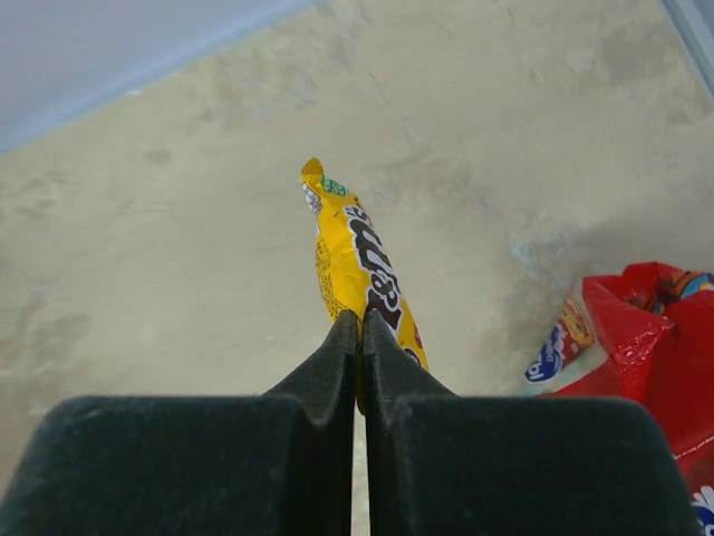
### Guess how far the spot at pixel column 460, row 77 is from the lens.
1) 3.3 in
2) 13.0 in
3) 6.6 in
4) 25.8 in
2)

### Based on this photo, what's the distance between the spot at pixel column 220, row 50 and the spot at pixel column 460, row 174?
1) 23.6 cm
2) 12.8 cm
1)

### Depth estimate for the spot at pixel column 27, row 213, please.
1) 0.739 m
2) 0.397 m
2)

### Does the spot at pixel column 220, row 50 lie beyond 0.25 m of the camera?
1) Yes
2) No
1)

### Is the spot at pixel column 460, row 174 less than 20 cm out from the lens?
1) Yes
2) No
2)

